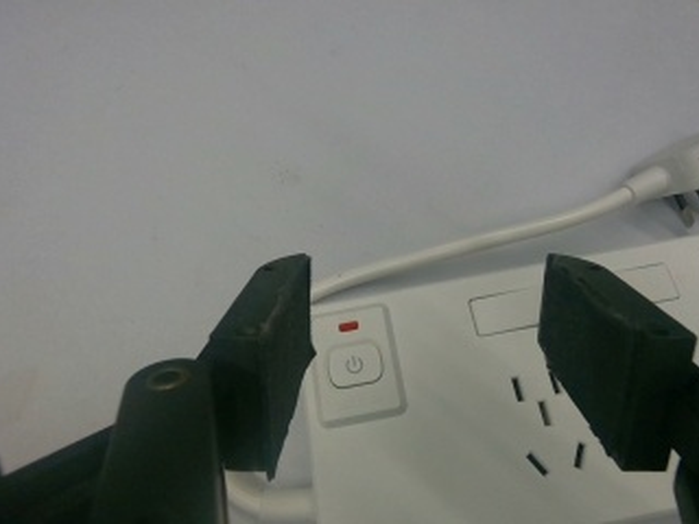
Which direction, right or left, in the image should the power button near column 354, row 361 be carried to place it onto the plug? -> right
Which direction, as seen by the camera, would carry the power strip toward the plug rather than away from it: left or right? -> right
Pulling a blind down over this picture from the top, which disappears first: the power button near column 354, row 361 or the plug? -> the plug
